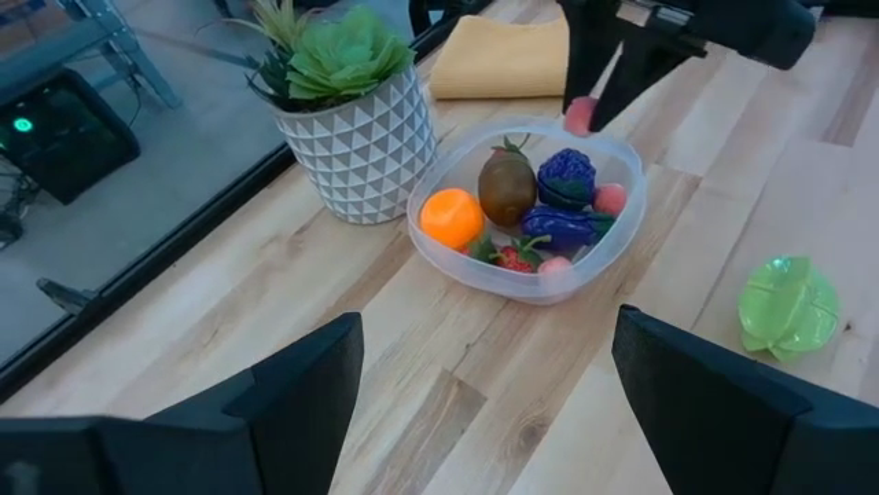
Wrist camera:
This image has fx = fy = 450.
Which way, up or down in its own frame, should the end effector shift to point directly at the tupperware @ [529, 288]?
down
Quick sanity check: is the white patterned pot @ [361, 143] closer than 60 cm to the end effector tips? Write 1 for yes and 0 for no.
1
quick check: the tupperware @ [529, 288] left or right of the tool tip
right
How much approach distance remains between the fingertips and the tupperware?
~17.7 cm
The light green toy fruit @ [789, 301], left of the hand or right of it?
right
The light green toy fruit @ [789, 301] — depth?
~25.9 cm
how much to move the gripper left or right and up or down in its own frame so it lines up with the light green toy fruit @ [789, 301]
19.3 cm to the right, 6.1 cm down
